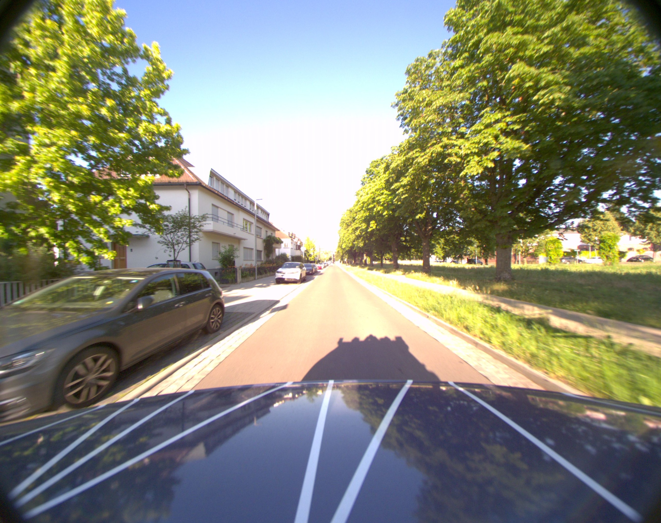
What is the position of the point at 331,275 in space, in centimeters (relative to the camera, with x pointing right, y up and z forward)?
(-9, -136, 2725)

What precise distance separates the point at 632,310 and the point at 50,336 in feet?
37.5

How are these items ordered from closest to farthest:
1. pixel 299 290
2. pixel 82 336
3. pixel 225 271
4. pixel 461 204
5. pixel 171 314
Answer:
pixel 82 336
pixel 171 314
pixel 461 204
pixel 299 290
pixel 225 271

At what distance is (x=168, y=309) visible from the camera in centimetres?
389

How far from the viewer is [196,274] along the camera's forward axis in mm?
13449

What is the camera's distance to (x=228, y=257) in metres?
17.3

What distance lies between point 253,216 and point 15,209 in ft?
71.5

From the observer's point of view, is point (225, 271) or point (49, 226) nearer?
point (49, 226)

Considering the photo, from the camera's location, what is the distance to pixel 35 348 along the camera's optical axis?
2304 millimetres

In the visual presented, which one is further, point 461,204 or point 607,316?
point 461,204

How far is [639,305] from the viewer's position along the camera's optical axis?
20.8 feet

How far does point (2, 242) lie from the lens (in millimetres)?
5314

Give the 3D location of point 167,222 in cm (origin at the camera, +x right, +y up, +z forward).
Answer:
(-812, 208, 1151)

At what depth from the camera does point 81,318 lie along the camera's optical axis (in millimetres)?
3037

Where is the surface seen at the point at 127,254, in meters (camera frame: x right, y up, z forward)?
(-14.62, 0.69, 16.62)

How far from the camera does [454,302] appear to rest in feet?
26.4

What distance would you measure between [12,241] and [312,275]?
23414 mm

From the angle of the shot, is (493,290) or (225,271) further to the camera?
(225,271)

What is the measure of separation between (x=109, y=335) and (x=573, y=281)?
61.7 ft

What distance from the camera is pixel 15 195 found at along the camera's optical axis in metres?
5.37

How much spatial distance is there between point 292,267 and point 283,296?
8437 millimetres

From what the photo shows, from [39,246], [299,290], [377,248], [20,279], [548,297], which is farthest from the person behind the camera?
[377,248]

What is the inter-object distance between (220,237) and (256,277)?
4557 mm
